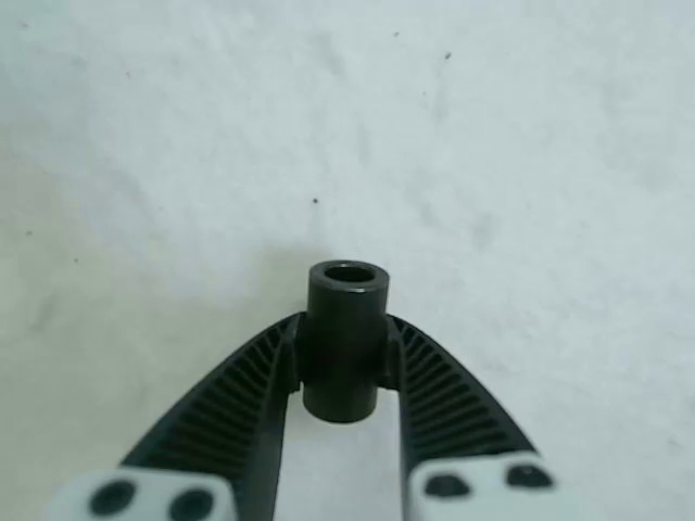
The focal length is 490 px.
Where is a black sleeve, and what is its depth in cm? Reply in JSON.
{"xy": [345, 338], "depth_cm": 11.3}
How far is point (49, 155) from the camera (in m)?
0.13
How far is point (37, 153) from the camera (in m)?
0.13
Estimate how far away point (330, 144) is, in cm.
13.1
